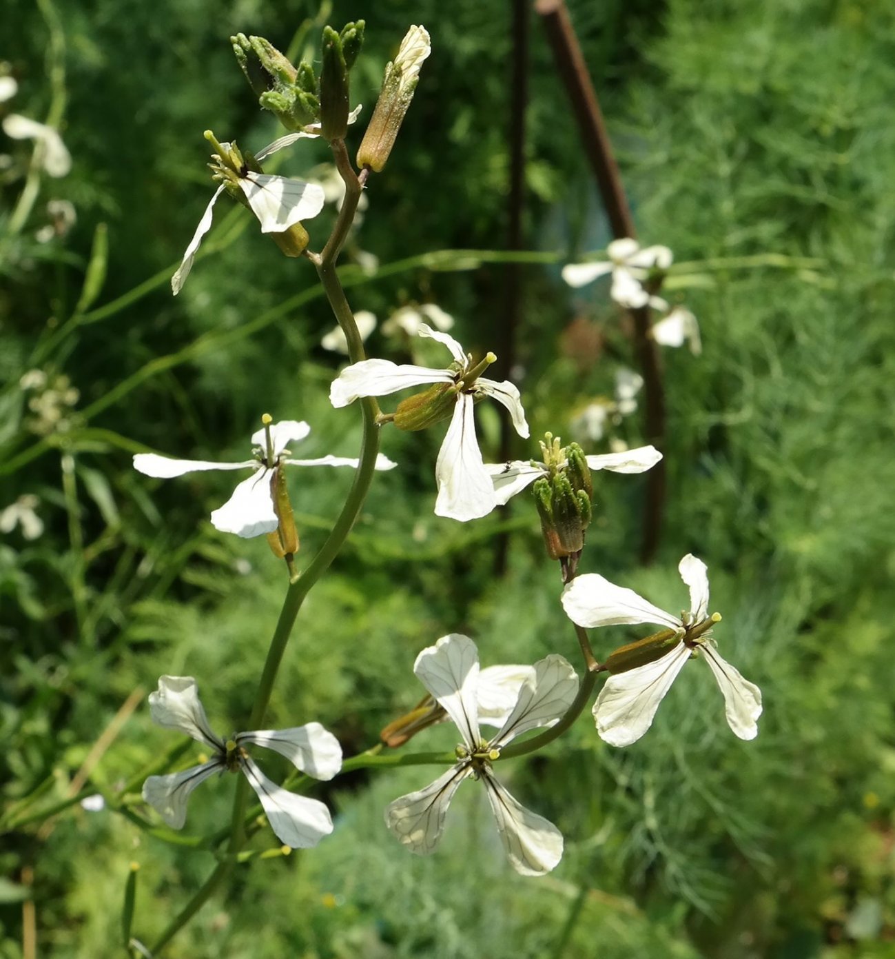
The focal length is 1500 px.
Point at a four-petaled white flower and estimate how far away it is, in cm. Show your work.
Pixel: (258, 485)
Endpoints: (135, 468), (388, 458)
Size in the image = √((388 - 135)² + (468 - 458)²) = 253 px
True size ≈ 3.0 cm
Depth = focal length × true size / size in the image = 1500 × 3.0 / 253 = 17.8 cm
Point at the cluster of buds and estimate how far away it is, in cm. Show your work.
Pixel: (563, 502)
Endpoints: (558, 436), (568, 580)
Size in the image = √((568 - 558)² + (580 - 436)²) = 144 px
True size ≈ 1.6 cm
Depth = focal length × true size / size in the image = 1500 × 1.6 / 144 = 16.7 cm
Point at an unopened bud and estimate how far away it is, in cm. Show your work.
Pixel: (394, 100)
Endpoints: (369, 165), (423, 27)
Size in the image = √((423 - 369)² + (165 - 27)²) = 148 px
True size ≈ 1.6 cm
Depth = focal length × true size / size in the image = 1500 × 1.6 / 148 = 16.2 cm
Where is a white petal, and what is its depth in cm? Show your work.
Pixel: (463, 469)
Endpoints: (459, 394), (464, 522)
Size in the image = √((464 - 459)² + (522 - 394)²) = 128 px
True size ≈ 1.4 cm
Depth = focal length × true size / size in the image = 1500 × 1.4 / 128 = 16.4 cm
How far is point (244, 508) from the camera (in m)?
0.172
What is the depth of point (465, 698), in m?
0.174
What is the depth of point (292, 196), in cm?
15.7
